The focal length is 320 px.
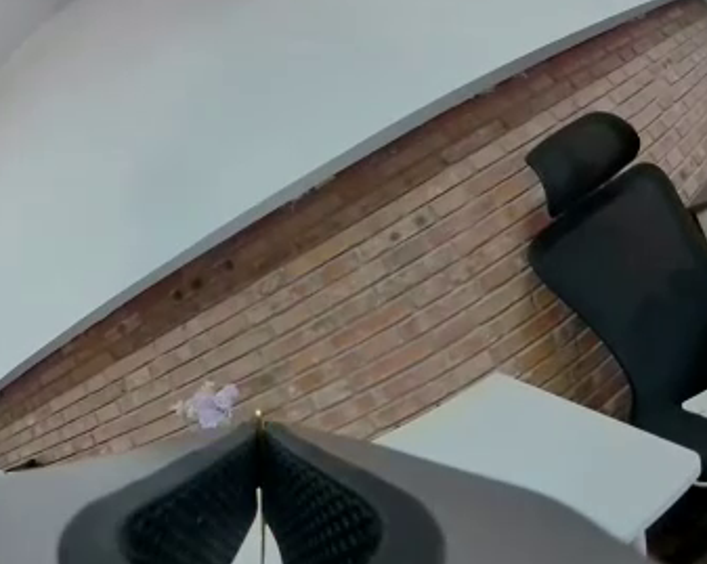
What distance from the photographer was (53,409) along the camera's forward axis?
33.13 inches

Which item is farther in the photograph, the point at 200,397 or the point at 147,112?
the point at 147,112

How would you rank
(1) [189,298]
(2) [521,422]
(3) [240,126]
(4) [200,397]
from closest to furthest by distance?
(2) [521,422], (4) [200,397], (3) [240,126], (1) [189,298]

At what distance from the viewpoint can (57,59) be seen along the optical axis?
33.34 inches

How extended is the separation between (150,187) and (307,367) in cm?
71.7

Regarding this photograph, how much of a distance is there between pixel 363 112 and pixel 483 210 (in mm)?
445

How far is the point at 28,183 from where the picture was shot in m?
0.783

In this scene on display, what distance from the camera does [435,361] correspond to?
0.892 meters

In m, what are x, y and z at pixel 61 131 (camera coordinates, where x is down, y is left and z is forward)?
(-0.606, 1.087, 0.806)

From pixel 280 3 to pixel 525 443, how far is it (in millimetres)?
1381

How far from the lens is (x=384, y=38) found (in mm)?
842

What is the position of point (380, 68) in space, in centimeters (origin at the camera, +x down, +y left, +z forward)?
(-60.8, -10.8, 83.0)

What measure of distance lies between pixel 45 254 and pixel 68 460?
0.841m

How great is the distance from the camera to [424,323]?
903mm

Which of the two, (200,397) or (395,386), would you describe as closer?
(200,397)

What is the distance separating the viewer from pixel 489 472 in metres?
0.502

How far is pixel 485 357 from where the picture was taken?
89.6 cm
